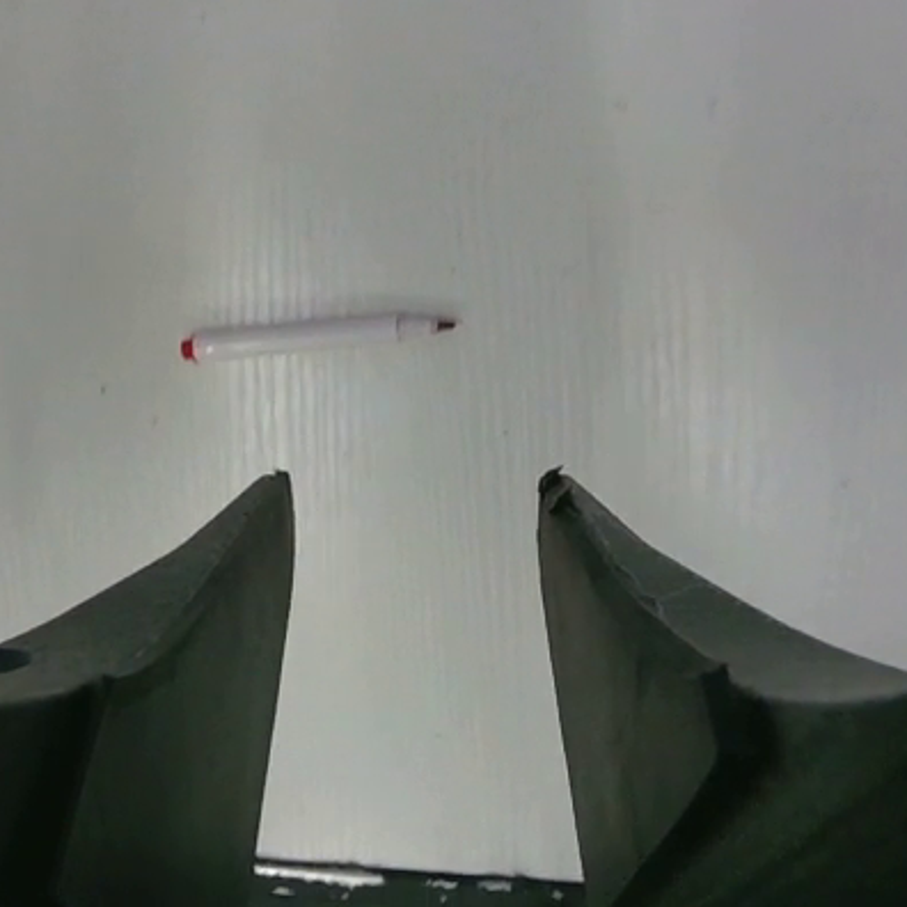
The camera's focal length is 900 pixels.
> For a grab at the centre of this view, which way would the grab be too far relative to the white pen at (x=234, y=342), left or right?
right
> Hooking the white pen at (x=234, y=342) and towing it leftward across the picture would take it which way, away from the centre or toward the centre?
away from the centre
